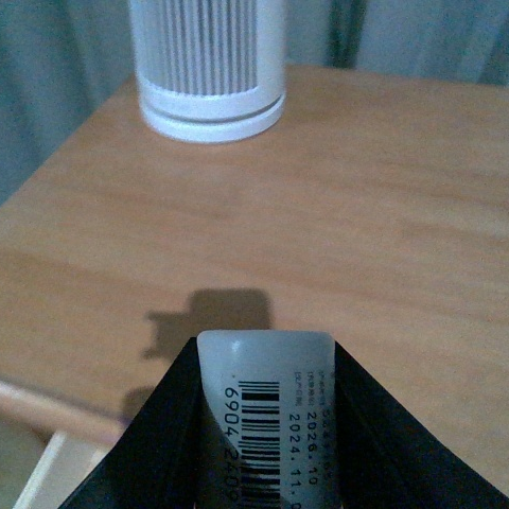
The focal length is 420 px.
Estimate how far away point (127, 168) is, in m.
0.312
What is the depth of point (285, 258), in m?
0.248
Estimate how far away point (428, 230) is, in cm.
25.9
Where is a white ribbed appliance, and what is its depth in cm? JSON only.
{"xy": [208, 63], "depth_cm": 28.7}
